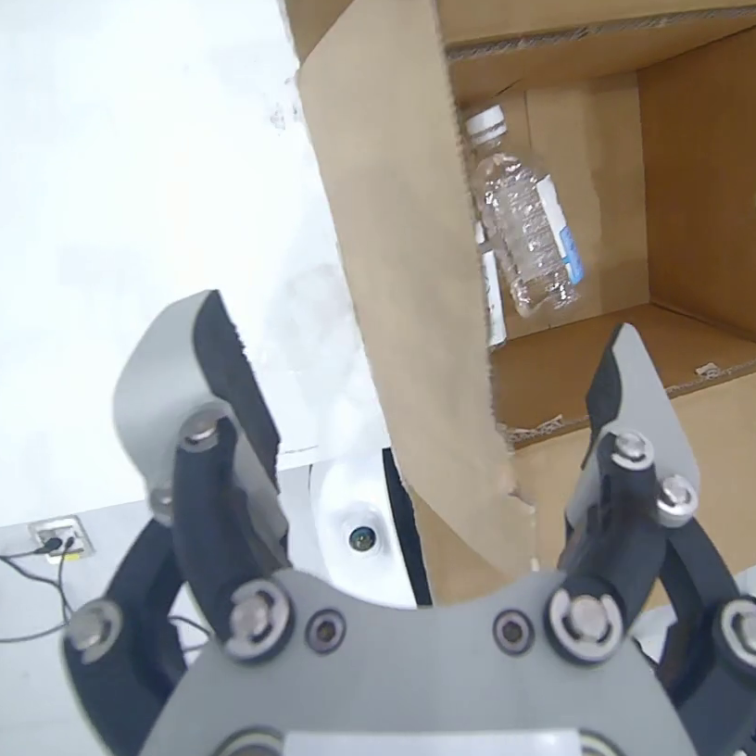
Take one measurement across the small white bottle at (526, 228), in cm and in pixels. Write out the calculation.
Actual span ≈ 16.9 cm
Edges: (485, 110), (554, 307)
Span in the image = √((554 − 485)² + (307 − 110)²) = 209 px
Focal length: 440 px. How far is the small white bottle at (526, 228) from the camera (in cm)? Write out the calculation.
Depth = focal length × actual span / span in the image = 440 × 16.9 / 209 = 35.6 cm
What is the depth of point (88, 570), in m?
1.02
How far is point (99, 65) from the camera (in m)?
0.31
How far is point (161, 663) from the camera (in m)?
0.07
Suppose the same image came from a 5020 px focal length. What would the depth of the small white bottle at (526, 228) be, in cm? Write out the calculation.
Depth = focal length × actual span / span in the image = 5020 × 16.9 / 209 = 405.9 cm
